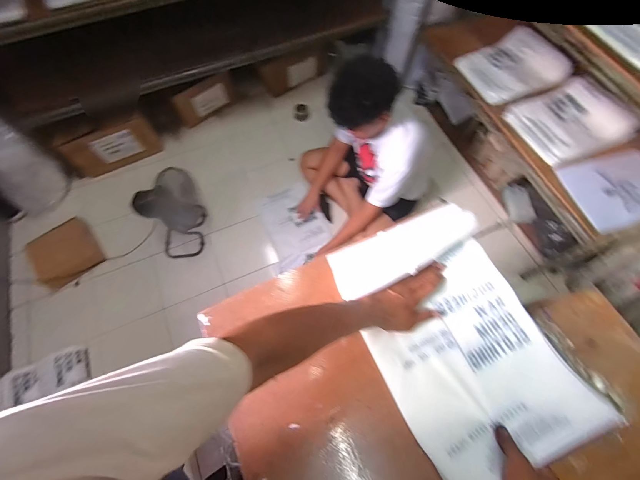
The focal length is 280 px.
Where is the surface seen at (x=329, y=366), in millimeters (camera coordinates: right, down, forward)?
(18, 227, 499)

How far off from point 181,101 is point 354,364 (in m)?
1.611

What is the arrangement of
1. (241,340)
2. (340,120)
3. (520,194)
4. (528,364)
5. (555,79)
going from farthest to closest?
(520,194) → (555,79) → (340,120) → (528,364) → (241,340)

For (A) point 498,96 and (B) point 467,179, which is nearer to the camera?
(A) point 498,96

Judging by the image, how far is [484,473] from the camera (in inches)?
15.23

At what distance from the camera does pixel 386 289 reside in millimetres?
500

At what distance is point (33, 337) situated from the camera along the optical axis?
1.183 metres

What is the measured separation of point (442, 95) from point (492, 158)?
47.0 cm

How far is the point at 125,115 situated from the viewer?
4.523 feet

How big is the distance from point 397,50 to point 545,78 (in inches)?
29.45

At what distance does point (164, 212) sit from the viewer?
47.41 inches

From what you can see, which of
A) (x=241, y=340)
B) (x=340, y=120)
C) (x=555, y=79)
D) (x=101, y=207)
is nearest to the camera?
(x=241, y=340)

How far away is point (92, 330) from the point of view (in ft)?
4.009

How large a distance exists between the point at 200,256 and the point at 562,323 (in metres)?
1.353

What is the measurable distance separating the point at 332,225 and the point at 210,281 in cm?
66.0

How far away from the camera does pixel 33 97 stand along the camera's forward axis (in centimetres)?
114.6

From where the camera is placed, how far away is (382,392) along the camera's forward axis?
0.468m

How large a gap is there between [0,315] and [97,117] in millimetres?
959

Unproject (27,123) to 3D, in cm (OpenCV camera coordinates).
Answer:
(-125.5, -50.0, 119.3)

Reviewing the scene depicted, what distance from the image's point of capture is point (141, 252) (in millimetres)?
1371

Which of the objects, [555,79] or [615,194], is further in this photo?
[555,79]

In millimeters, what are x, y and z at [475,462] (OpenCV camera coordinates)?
(223, 318, 398)

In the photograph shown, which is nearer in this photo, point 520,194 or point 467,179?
point 520,194
